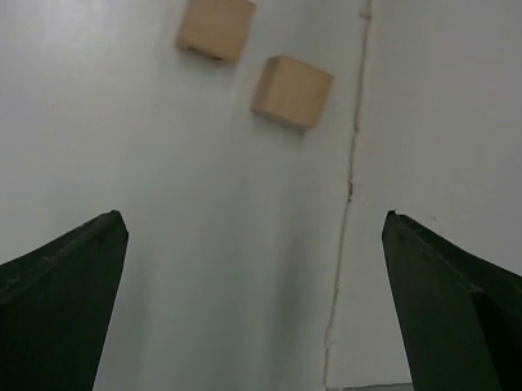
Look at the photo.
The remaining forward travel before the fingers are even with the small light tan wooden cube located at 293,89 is 0.108 m.
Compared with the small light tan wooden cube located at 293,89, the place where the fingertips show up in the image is lower.
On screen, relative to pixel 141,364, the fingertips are higher.
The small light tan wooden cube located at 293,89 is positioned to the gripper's right.
